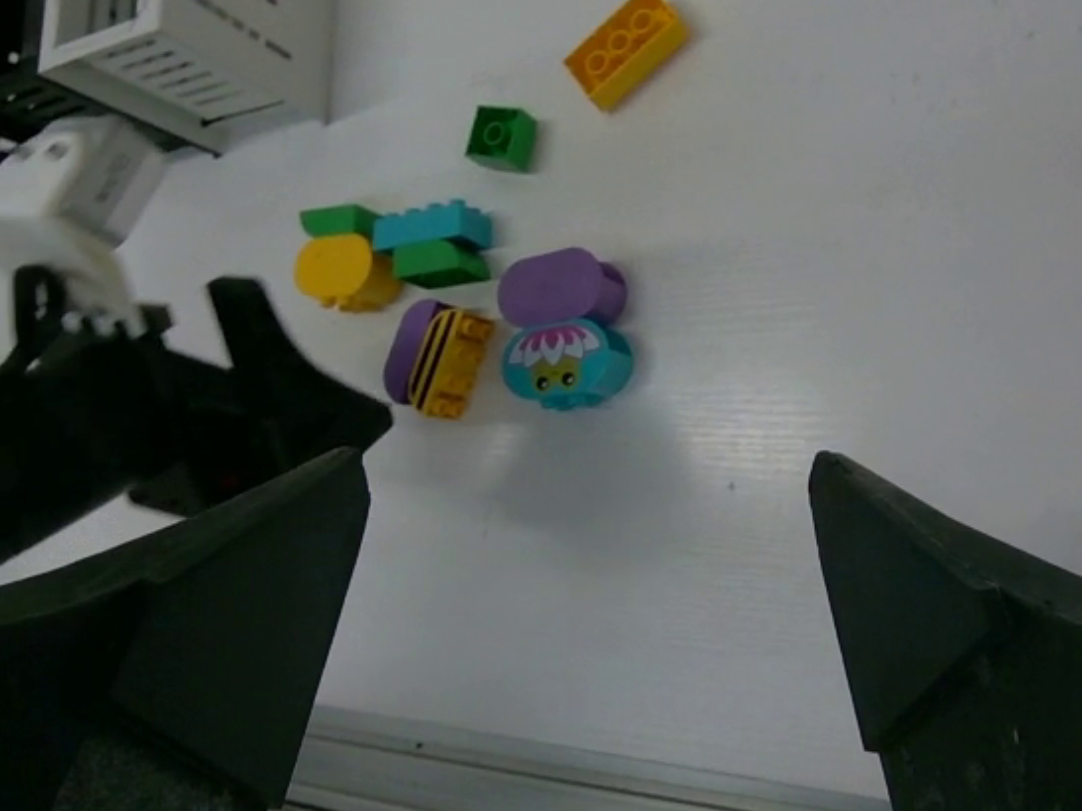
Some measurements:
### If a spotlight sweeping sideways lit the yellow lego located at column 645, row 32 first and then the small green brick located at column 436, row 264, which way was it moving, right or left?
left

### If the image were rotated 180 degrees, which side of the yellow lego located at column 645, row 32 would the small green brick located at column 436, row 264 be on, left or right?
right

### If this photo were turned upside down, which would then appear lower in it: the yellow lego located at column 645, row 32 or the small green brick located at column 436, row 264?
the yellow lego

